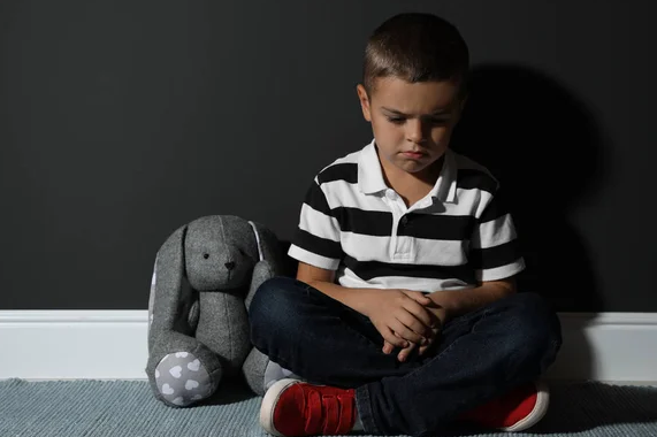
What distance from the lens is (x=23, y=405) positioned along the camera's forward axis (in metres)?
1.41

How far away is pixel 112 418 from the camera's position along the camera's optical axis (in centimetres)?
135

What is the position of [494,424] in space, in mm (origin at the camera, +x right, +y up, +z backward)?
(262, -326, -1270)

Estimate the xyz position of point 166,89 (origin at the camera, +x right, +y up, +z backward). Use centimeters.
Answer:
(-31, 25, -154)

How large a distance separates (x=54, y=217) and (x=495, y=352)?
89cm

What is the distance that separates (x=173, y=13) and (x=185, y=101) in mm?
166

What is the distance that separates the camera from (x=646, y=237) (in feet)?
5.09

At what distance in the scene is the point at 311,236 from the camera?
140 centimetres

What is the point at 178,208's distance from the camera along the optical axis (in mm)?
1570

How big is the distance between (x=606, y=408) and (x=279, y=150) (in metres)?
0.76

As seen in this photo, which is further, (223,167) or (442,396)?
(223,167)

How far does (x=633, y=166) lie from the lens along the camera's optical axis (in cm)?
154

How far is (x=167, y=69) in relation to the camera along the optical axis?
5.02ft

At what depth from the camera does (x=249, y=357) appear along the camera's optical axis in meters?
1.45

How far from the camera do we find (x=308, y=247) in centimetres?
140

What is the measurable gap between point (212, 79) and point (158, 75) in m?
0.10

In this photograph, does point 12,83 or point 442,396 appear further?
point 12,83

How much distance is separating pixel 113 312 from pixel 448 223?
680 mm

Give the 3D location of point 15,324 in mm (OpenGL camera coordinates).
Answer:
(-611, -208, -1571)

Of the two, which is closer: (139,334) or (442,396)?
(442,396)

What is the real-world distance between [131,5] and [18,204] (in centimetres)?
44
